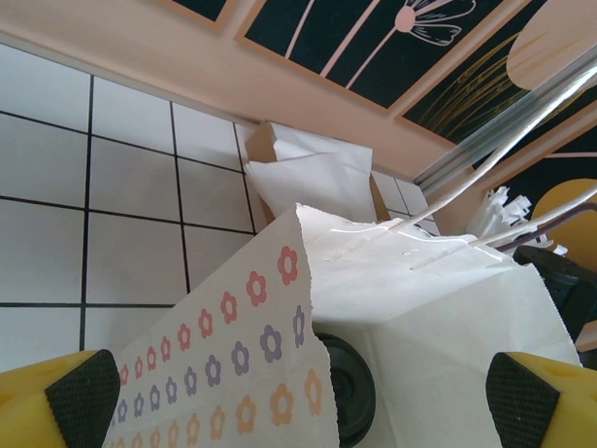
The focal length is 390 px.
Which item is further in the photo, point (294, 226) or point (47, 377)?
point (294, 226)

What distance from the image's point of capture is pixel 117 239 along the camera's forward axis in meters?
0.385

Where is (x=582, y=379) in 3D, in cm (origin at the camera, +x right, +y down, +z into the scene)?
(5.6, 3.1, 7.5)

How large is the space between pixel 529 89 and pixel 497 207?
0.419 m

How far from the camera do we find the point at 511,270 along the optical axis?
26.6cm

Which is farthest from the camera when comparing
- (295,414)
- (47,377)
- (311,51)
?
(311,51)

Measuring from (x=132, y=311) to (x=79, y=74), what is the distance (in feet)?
0.995

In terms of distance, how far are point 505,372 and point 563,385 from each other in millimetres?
15

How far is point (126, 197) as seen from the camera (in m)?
0.415

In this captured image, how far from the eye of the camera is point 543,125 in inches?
30.34

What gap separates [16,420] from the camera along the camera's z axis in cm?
6.3

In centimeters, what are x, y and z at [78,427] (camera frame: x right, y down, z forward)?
(-4.7, 4.3, 8.0)

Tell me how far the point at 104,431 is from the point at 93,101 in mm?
457

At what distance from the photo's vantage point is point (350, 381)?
0.305 m

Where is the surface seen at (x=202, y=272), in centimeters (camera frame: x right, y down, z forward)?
(-10.6, 5.4, 42.4)

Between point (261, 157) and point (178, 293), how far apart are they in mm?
237

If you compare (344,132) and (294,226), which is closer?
(294,226)

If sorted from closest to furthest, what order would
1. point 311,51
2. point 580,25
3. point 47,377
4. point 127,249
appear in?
point 47,377
point 127,249
point 311,51
point 580,25

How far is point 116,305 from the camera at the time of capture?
0.351 m

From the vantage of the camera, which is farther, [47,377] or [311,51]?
[311,51]

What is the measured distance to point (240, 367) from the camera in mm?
160

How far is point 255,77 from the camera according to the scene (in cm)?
58.1

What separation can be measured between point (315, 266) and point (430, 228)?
0.665 m
